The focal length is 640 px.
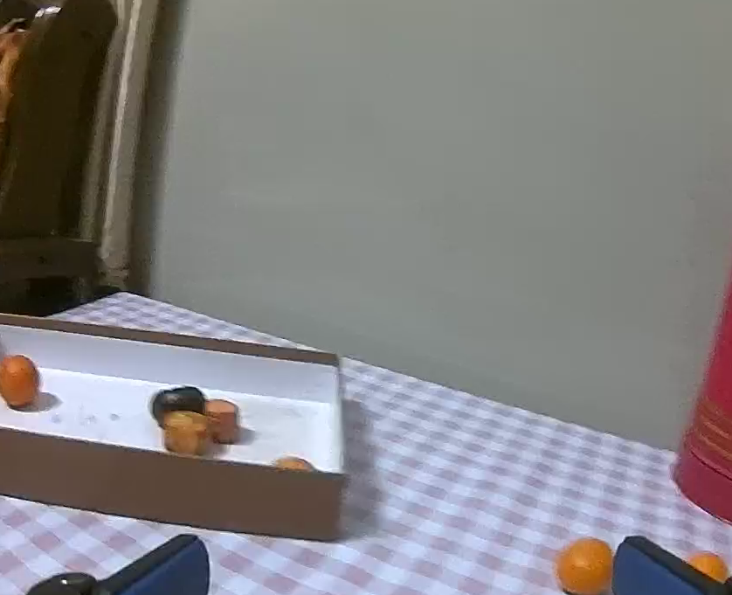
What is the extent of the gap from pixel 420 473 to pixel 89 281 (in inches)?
22.54

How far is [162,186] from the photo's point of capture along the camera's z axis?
844 mm

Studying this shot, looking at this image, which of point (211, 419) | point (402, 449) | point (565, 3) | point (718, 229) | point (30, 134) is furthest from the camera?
point (30, 134)

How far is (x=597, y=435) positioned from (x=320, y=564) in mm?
338

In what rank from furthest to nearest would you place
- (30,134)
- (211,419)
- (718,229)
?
(30,134), (718,229), (211,419)

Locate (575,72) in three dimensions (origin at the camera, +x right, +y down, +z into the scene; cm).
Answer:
(19.8, -22.5, 58.9)

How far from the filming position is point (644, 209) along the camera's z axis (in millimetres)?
574

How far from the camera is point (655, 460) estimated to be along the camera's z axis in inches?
20.58

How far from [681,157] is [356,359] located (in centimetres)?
40.9

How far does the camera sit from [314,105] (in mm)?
724

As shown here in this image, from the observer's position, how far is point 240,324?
80.5 cm

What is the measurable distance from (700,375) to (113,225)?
723 millimetres

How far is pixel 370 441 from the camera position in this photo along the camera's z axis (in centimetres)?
50.0

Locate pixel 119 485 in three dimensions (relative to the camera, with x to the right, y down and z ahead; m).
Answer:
(-0.142, 0.103, 0.342)

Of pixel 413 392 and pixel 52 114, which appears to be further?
pixel 52 114

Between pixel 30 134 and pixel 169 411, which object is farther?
pixel 30 134

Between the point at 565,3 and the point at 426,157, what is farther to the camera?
the point at 426,157

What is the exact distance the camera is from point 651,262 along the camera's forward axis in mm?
576

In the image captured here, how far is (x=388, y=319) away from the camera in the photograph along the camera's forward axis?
71.1 centimetres

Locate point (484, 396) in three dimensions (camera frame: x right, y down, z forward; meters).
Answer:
(0.124, 0.102, 0.670)

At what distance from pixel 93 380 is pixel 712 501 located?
1.700 feet

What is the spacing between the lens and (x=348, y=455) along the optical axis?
47.3cm

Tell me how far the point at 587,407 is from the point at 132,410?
428 millimetres
